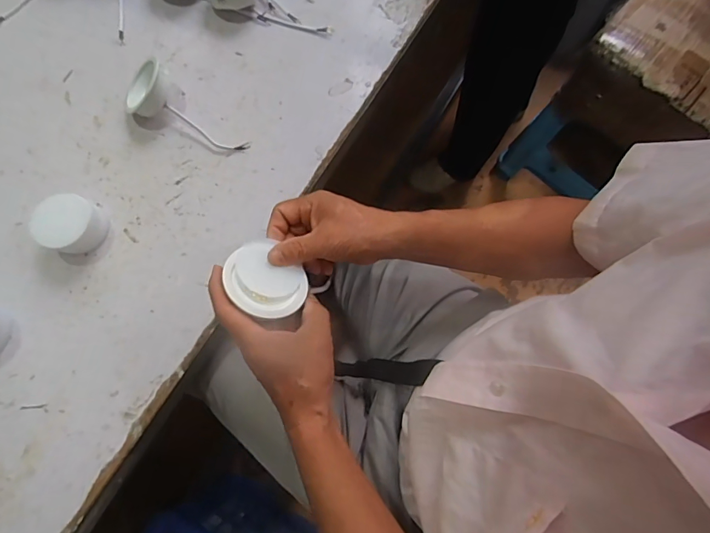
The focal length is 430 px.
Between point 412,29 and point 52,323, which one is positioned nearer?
point 52,323

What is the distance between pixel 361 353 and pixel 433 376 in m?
0.25

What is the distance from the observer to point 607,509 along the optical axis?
0.21 m

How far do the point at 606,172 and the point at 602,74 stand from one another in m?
0.28

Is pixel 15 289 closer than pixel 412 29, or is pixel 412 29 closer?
pixel 15 289

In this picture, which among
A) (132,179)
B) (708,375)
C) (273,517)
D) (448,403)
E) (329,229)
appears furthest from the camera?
(273,517)

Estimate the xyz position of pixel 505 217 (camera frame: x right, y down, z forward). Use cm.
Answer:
(14.4, -4.7, 41.3)

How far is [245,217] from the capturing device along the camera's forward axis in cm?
49.9

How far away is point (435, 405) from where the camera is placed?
1.101ft

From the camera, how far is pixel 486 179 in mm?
1352

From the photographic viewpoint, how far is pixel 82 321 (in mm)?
464

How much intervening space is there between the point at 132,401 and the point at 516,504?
14.74 inches

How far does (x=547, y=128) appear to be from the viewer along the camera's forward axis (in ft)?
3.65

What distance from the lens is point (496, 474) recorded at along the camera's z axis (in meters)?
0.29

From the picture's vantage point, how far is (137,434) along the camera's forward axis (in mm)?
436

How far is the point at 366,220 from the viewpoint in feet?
1.27

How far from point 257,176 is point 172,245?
12.5cm

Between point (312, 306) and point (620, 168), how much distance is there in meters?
0.32

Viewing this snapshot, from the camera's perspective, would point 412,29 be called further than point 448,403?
Yes

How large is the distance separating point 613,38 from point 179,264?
3.012 ft

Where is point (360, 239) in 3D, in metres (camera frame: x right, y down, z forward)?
(0.005, -0.023, 0.380)

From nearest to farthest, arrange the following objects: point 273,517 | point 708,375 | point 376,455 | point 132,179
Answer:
point 708,375, point 376,455, point 132,179, point 273,517

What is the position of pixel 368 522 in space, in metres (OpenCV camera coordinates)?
(0.010, 0.190, 0.321)
